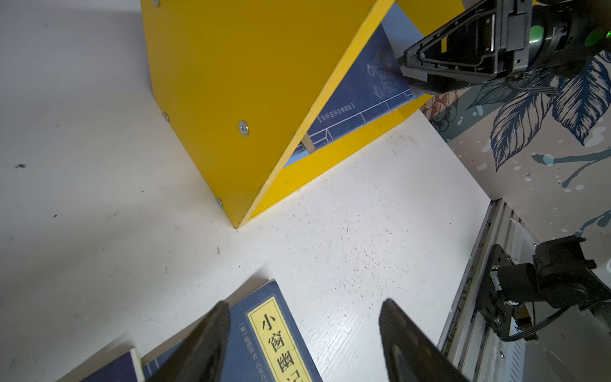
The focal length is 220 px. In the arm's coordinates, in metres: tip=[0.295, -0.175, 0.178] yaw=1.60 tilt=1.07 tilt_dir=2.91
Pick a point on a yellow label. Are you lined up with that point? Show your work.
Yellow label: pixel (274, 337)
Spot straight below the gripper: (237, 320)
Gap right in the image ≈ 0.040 m
Gap up in the image ≈ -0.015 m
Image right, in the arm's axes = (cos(yaw), sin(yaw)) = (cos(1.60), sin(1.60)) = (-0.029, 1.000)
Image up, in the arm's axes = (-sin(yaw), cos(yaw)) = (-1.000, -0.029)
Move = gap right * image right + gap up * image up = 0.040 * (-0.029, 1.000) + (-0.015) * (-1.000, -0.029) = (0.014, 0.040) m
Goal = tip + move = (0.295, -0.175) + (0.014, 0.040) = (0.309, -0.135) m
Length of the move = sqrt(0.014^2 + 0.040^2) = 0.042 m
Lined up (within 0.02 m)? 0.042 >= 0.02, so no
